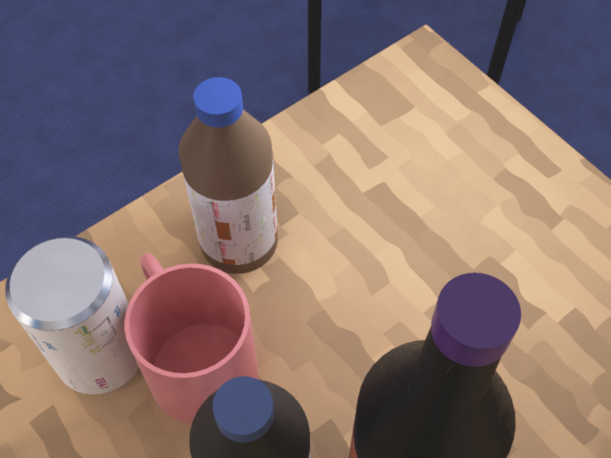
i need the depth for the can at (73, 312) 48.6 cm
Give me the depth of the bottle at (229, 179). 52.9 cm
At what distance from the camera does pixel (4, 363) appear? 59.9 cm
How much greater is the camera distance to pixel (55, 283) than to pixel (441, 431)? 15.3 cm
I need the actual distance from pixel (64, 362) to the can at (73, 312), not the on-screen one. 6.1 cm
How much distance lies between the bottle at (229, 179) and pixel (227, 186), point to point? 0.5 cm
